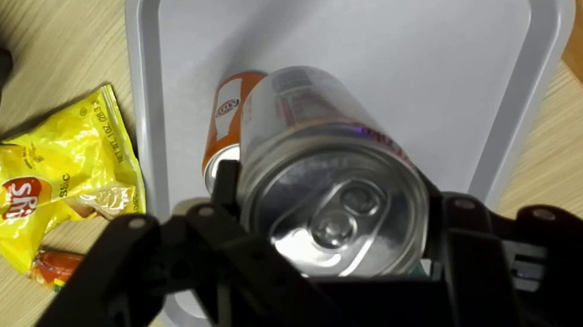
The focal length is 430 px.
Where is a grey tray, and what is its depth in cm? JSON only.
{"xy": [434, 22], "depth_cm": 30.9}
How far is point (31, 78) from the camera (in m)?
0.348
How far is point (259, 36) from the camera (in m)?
0.320
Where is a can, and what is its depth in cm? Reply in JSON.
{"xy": [332, 195], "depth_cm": 13.3}
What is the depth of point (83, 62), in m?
0.339
